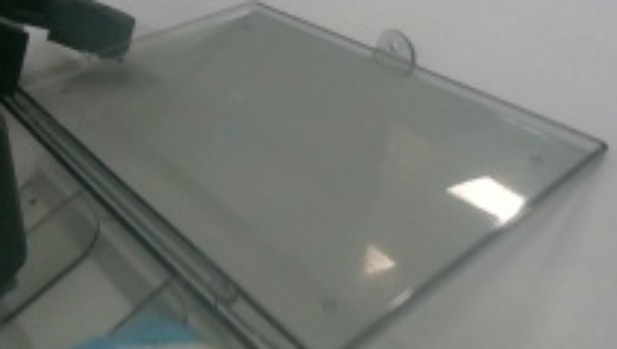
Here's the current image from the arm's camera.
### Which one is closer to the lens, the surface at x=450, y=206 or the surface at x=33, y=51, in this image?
surface at x=450, y=206

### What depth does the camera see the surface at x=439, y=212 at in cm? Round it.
21

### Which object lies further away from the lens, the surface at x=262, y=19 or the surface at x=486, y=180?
surface at x=262, y=19

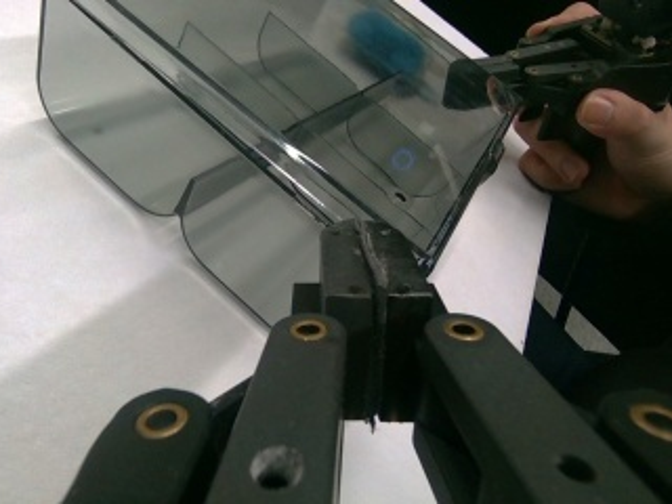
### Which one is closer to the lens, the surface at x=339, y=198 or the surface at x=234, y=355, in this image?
surface at x=339, y=198

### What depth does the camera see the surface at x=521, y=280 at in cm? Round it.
23

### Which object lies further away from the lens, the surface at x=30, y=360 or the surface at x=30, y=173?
surface at x=30, y=173

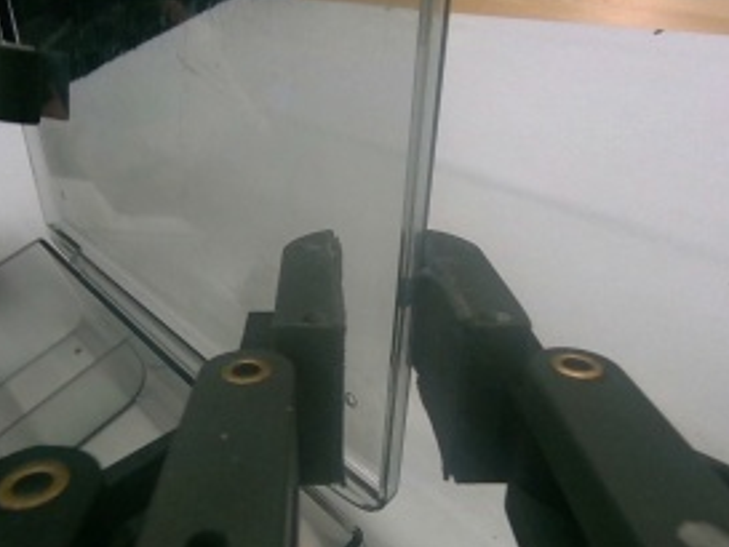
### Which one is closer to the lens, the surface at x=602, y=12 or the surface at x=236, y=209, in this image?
surface at x=236, y=209

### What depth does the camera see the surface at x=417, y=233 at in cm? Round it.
9

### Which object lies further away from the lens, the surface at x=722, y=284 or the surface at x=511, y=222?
surface at x=511, y=222

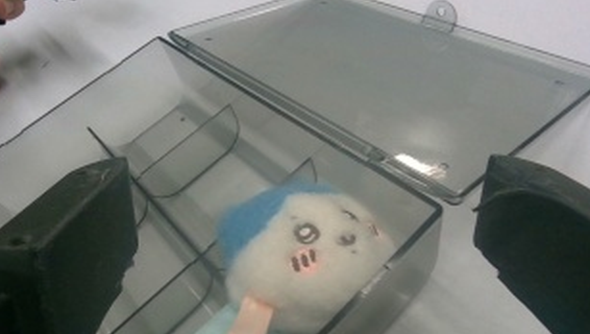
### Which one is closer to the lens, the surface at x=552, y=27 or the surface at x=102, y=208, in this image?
surface at x=102, y=208

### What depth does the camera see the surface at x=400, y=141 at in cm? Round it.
20

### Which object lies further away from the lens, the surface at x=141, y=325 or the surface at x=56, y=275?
surface at x=141, y=325

